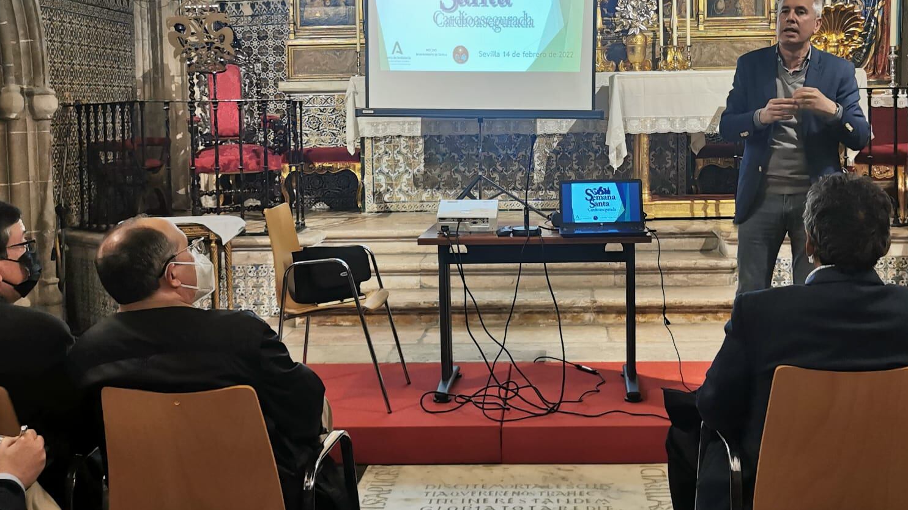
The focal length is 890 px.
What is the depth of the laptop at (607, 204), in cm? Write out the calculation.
Edges: (559, 208), (642, 206)
Real span ≈ 34.2 cm
Span in the image = √((642 − 559)² + (208 − 206)²) = 83 px
Distance from the camera = focal length × real span ÷ span in the image = 890 × 34.2 ÷ 83 = 366.7 cm
